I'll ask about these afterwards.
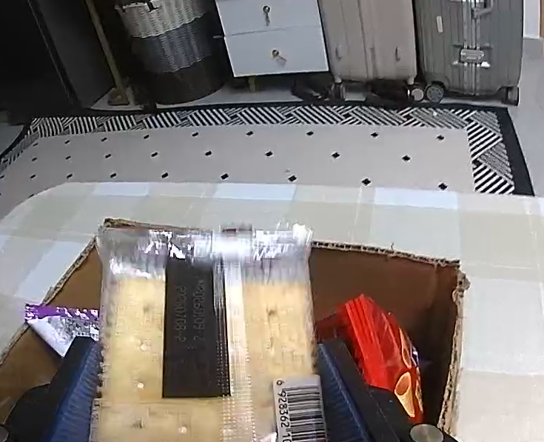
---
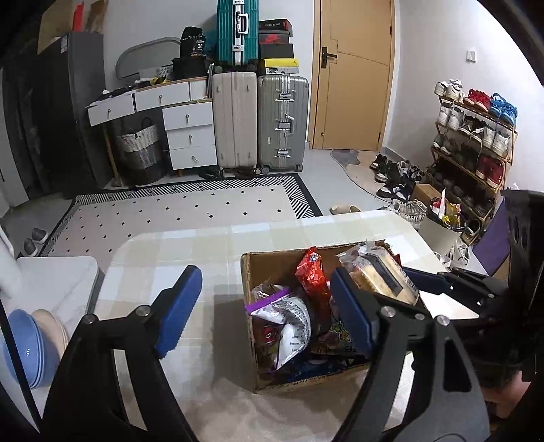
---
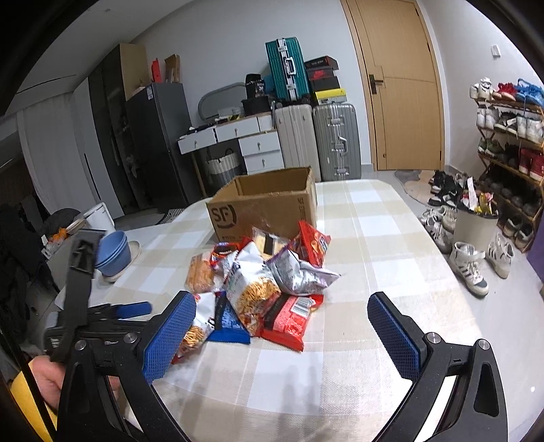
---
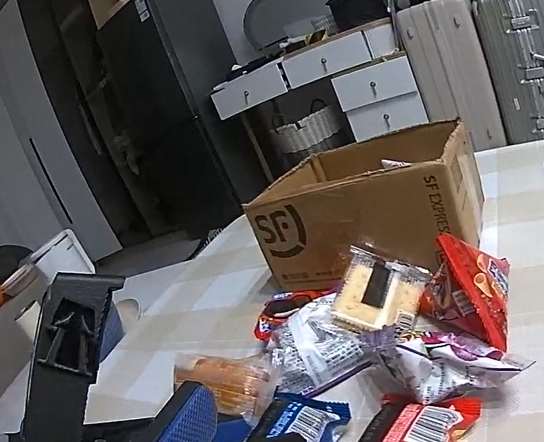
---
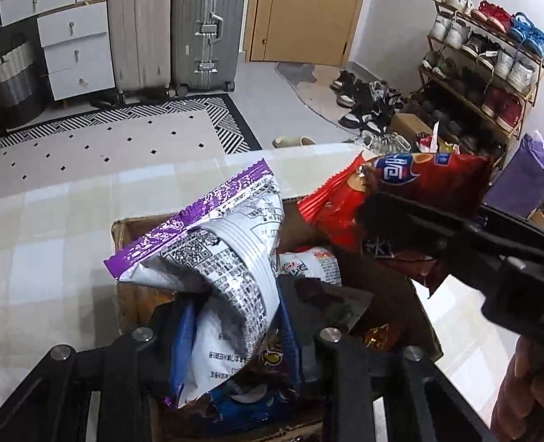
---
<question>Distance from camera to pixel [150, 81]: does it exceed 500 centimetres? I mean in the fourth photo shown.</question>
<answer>no</answer>
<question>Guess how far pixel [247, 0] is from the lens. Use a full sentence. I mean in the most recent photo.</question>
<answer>From the lens, pixel [247, 0] is about 141.7 centimetres away.</answer>
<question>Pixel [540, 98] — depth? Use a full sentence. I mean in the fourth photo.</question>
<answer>Seen from the camera, pixel [540, 98] lies at a depth of 141.8 centimetres.</answer>
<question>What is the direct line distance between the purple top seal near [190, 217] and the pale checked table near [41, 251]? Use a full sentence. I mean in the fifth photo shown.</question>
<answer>The pale checked table near [41, 251] lies at a distance from the purple top seal near [190, 217] of about 27.7 centimetres.</answer>
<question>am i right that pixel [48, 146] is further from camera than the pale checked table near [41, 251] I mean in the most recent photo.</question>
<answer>yes</answer>
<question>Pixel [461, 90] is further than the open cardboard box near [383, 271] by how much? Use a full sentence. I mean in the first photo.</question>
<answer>Measured from the camera, pixel [461, 90] sits behind the open cardboard box near [383, 271] by 127.3 centimetres.</answer>
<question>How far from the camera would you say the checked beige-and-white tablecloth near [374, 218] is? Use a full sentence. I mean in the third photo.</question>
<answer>The image puts the checked beige-and-white tablecloth near [374, 218] at a depth of 42.5 centimetres.</answer>
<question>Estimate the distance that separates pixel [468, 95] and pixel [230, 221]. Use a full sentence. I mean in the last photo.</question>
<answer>The distance separating pixel [468, 95] and pixel [230, 221] is roughly 159.6 centimetres.</answer>
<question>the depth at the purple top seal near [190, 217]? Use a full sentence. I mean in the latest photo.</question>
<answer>The camera is separated from the purple top seal near [190, 217] by 10.3 centimetres.</answer>
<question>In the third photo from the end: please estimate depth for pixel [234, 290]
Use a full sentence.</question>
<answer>Relative to the camera, pixel [234, 290] sits at a depth of 25.0 centimetres.</answer>
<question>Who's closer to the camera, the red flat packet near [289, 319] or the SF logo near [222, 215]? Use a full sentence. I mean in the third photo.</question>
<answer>Of the red flat packet near [289, 319] and the SF logo near [222, 215], the shallower in depth is the red flat packet.</answer>
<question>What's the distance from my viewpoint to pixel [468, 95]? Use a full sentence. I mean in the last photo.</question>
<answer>From the lens, pixel [468, 95] is about 108.8 centimetres away.</answer>
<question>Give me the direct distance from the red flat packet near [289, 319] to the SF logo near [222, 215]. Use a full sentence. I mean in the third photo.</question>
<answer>The red flat packet near [289, 319] and the SF logo near [222, 215] are 24.6 centimetres apart.</answer>
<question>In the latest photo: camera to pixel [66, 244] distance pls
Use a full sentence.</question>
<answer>The camera sees pixel [66, 244] at a depth of 25.8 centimetres.</answer>
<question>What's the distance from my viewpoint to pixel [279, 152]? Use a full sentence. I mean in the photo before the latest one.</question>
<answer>Pixel [279, 152] sits 222.5 centimetres from the camera.</answer>
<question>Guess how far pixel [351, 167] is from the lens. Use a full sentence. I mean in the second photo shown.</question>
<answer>The depth of pixel [351, 167] is 181.5 centimetres.</answer>
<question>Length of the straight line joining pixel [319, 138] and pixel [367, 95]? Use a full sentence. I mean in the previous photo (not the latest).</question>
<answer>Between pixel [319, 138] and pixel [367, 95], the distance is 34.0 centimetres.</answer>
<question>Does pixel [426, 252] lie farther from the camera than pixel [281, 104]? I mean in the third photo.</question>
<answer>no</answer>
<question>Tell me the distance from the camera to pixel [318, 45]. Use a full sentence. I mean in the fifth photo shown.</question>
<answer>The distance between the lens and pixel [318, 45] is 186.9 centimetres.</answer>
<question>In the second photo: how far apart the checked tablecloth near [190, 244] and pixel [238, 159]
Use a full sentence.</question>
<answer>As the crow flies, the checked tablecloth near [190, 244] to pixel [238, 159] is 130.2 centimetres.</answer>
